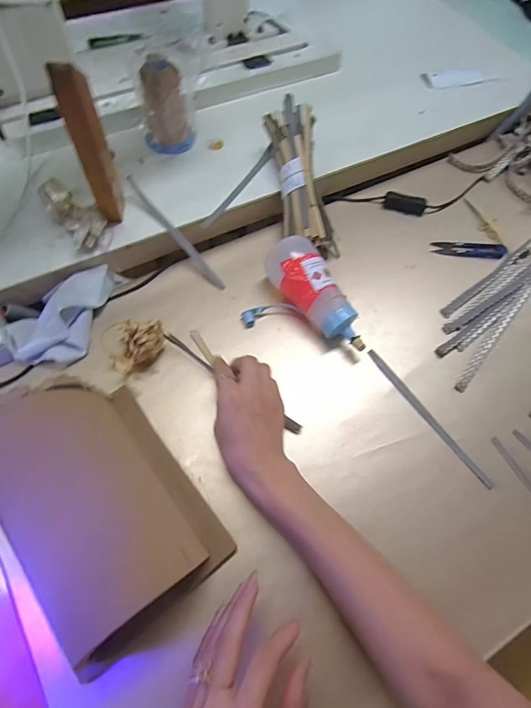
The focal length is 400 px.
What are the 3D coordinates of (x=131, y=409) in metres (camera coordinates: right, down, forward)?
(-0.144, 0.060, 0.433)

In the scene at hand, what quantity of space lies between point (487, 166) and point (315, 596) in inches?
25.94

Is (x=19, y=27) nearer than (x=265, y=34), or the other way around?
(x=19, y=27)

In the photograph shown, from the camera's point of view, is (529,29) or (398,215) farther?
(529,29)

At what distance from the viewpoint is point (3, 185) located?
1.725 ft

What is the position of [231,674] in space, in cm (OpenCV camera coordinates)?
(-2.2, 21.2, 26.7)

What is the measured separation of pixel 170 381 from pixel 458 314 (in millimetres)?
365

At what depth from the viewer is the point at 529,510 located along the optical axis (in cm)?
41.1

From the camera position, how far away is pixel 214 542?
380 mm

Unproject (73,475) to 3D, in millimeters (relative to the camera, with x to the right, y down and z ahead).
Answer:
(-159, 101, 336)

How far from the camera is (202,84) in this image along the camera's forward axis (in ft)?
2.028

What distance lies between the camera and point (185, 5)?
27.53 inches

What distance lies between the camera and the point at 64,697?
33.6 centimetres

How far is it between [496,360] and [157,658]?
47.5 centimetres

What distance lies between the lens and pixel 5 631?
34.9cm

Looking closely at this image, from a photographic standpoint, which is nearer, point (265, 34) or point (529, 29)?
point (265, 34)

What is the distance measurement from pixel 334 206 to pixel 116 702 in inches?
24.30

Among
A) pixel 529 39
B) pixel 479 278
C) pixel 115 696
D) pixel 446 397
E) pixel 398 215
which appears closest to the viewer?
pixel 115 696

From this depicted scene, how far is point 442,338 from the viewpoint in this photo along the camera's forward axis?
0.498m

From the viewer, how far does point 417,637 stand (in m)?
0.306

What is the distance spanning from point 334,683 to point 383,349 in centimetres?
33.2

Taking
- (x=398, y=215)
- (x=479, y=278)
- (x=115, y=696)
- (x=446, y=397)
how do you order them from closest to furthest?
(x=115, y=696) < (x=446, y=397) < (x=479, y=278) < (x=398, y=215)

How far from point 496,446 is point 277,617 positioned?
11.40 inches
